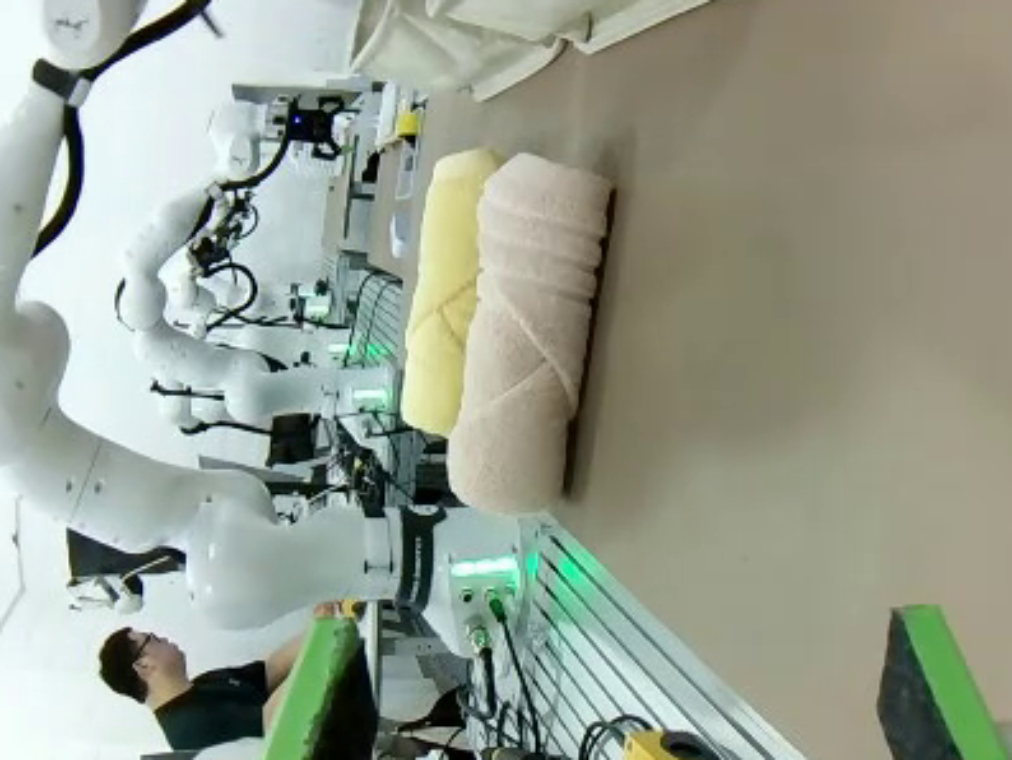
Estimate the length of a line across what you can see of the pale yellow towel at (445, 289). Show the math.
Physical size ≈ 21.8 cm
Edge pixels: (422, 429), (468, 150)
Size in pixels = √((468 − 422)² + (429 − 150)²) = 283 px
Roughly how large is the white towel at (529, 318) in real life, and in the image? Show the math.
Physical size ≈ 21.3 cm
Edge pixels: (504, 514), (550, 162)
Size in pixels = √((550 − 504)² + (514 − 162)²) = 355 px
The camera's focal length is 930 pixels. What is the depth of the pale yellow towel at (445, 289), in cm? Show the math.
Depth = focal length × physical size / size in pixels = 930 × 21.8 / 283 = 71.6 cm
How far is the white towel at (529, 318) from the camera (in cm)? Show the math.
Depth = focal length × physical size / size in pixels = 930 × 21.3 / 355 = 55.8 cm
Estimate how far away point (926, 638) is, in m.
0.13
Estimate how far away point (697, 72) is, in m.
0.47
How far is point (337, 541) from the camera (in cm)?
100.9
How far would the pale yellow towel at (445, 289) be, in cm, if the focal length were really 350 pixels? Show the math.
Depth = focal length × physical size / size in pixels = 350 × 21.8 / 283 = 27.0 cm
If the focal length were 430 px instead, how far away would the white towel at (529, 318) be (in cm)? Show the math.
Depth = focal length × physical size / size in pixels = 430 × 21.3 / 355 = 25.8 cm
